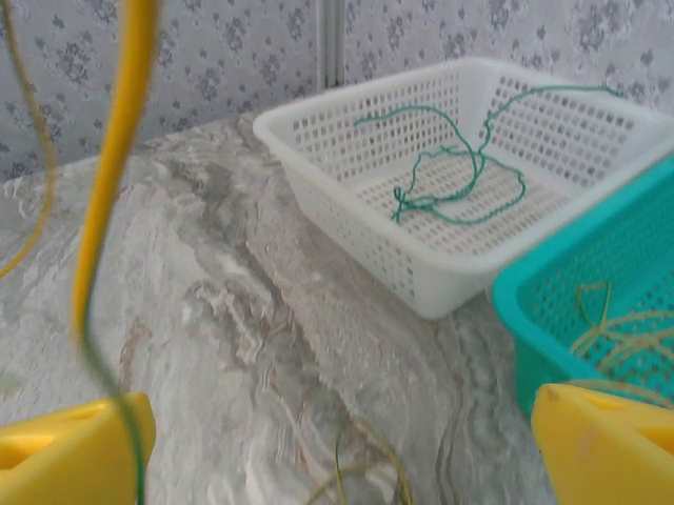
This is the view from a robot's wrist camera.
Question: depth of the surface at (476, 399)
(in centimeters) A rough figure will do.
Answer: 29cm

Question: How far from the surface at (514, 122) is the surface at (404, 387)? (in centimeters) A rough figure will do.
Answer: 38cm

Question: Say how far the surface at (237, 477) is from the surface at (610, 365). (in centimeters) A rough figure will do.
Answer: 27cm

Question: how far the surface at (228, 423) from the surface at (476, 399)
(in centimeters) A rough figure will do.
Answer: 17cm

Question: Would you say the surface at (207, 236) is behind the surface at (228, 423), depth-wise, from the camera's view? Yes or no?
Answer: yes

